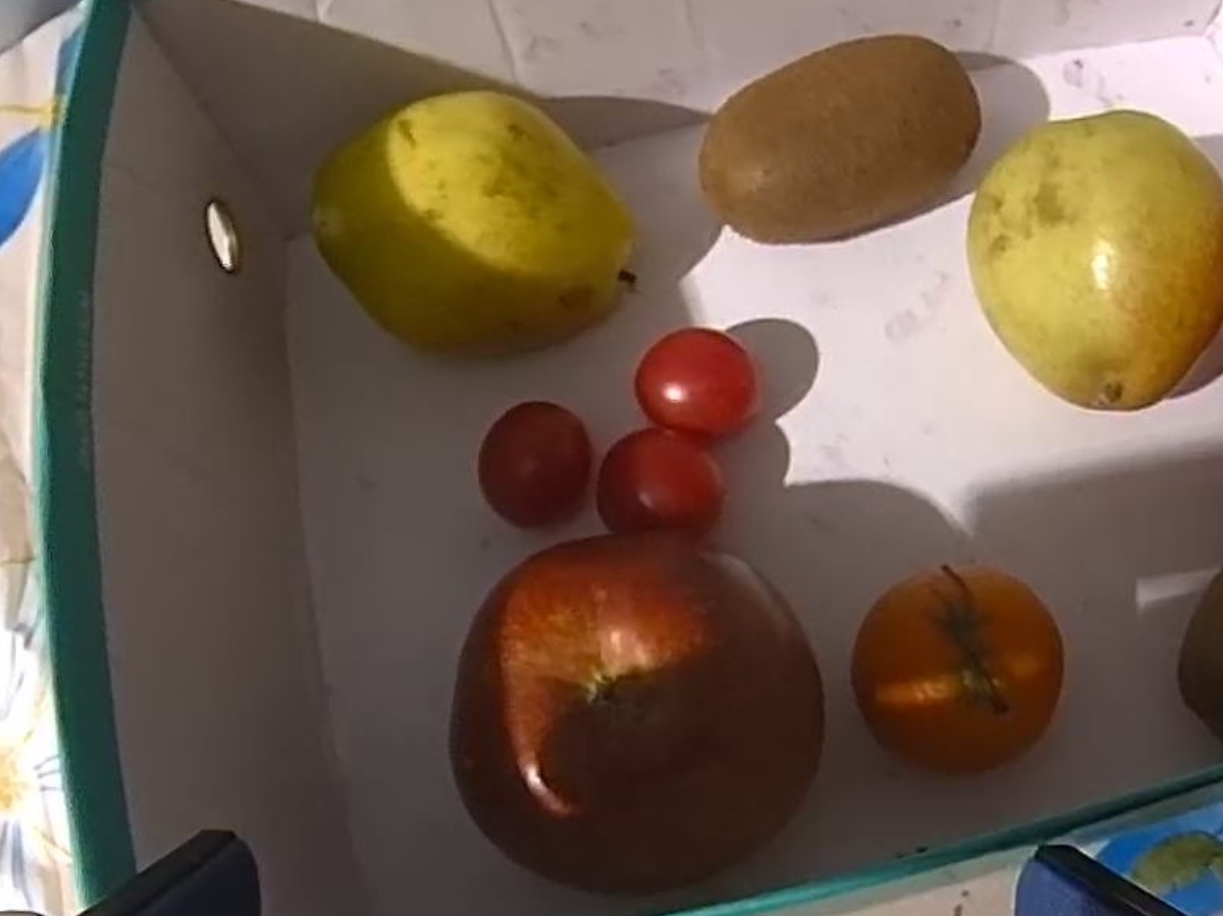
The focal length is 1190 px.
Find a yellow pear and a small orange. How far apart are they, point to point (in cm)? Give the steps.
Yellow pear: at (468, 225), depth: about 24.2 cm
Small orange: at (959, 653), depth: about 21.1 cm
Difference across the image: about 12.9 cm
Depth difference = 24.2 - 21.1 = 3.1 cm
Distance = sqrt(difference across the image^2 + depth difference^2) = sqrt(12.9^2 + 3.1^2) = 13.3 cm
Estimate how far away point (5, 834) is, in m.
0.262
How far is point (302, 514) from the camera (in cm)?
27.8
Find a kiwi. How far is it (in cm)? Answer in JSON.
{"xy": [846, 139], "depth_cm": 25.6}
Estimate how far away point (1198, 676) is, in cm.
21.8
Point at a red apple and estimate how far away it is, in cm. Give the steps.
Pixel: (634, 732)
Opposite edges: (452, 713), (822, 713)
Apparent size = 822 - 452 = 370 px
Physical size: about 6.6 cm
Depth = focal length * physical size / apparent size = 1190 * 6.6 / 370 = 21.2 cm
